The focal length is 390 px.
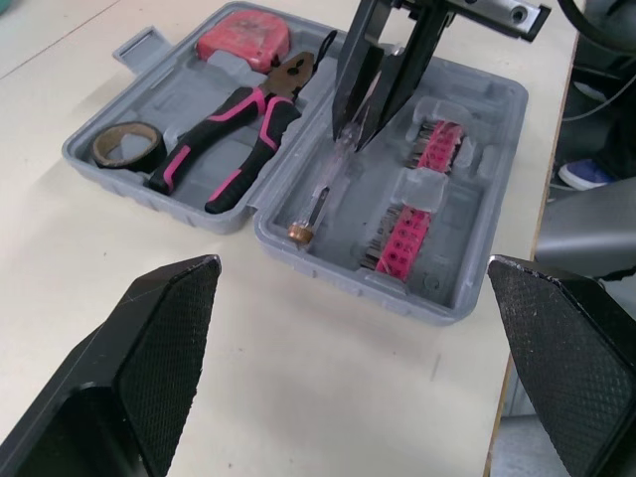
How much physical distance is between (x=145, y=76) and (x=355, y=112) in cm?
15.5

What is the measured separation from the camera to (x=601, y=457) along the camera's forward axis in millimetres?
62

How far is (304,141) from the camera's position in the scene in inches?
9.53

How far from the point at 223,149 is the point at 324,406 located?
16.3 cm

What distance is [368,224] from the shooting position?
0.226 m

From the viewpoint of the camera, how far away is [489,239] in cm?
21.1

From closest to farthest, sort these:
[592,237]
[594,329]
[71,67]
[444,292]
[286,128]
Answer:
[594,329]
[444,292]
[286,128]
[71,67]
[592,237]

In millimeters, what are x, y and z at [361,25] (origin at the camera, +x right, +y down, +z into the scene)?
(21, -102, 186)

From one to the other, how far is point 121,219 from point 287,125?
0.380 ft

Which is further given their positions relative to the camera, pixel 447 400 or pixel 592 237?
pixel 592 237

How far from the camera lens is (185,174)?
0.778ft

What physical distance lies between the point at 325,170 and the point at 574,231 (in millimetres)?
319

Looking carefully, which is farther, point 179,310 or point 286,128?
point 286,128

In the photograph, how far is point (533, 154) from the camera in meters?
0.270

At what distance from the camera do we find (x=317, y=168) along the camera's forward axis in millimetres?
239

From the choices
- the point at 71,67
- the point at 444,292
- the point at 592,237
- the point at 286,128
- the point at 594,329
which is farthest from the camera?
the point at 592,237

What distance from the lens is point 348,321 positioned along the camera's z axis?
0.650ft

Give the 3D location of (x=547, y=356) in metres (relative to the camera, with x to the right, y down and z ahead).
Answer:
(0.045, 0.023, 0.077)

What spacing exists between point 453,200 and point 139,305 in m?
0.204

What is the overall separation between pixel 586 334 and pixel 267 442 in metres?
0.142

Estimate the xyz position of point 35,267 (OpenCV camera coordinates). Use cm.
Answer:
(-14.9, 1.5, 20.6)

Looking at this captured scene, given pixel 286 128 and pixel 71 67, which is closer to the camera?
pixel 286 128

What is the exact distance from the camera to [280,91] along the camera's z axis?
0.889 feet
